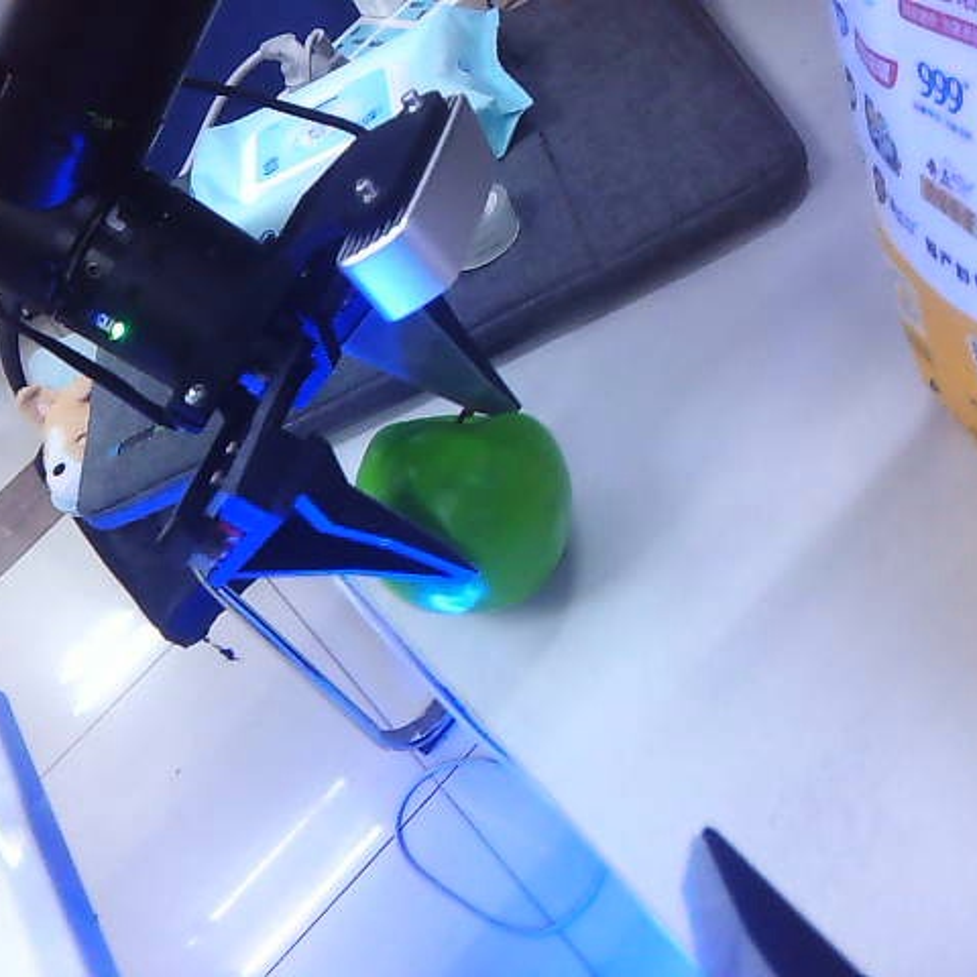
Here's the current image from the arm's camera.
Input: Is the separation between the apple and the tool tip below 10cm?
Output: Nope
